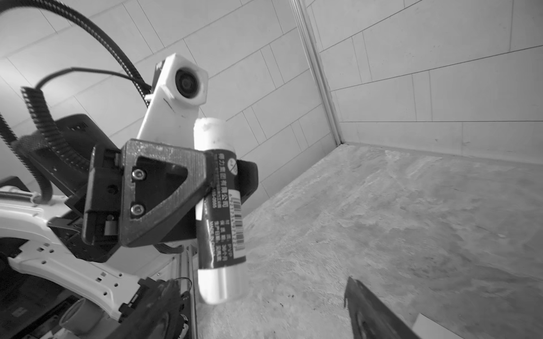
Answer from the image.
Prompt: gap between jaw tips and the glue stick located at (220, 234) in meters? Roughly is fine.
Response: around 0.03 m

